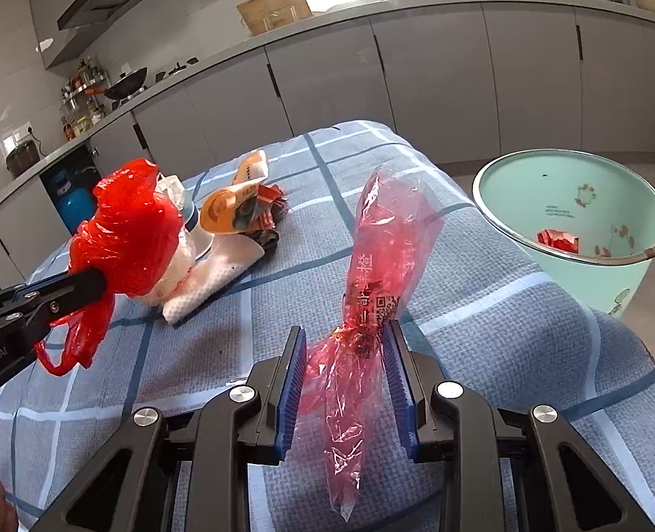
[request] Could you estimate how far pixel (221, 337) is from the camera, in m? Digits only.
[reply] 0.230
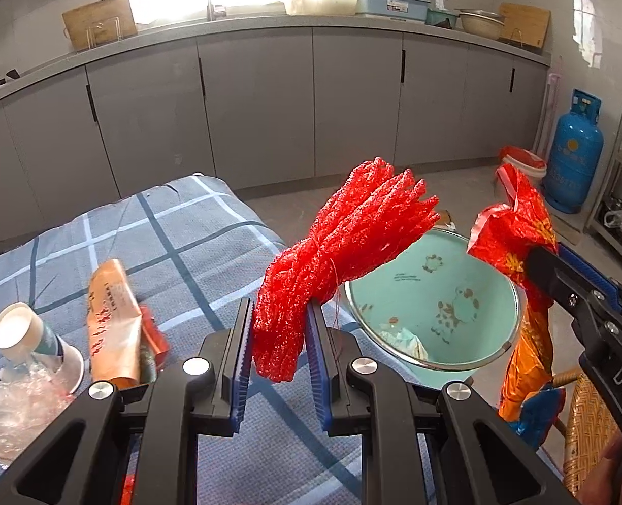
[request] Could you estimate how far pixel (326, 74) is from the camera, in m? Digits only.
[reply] 1.065
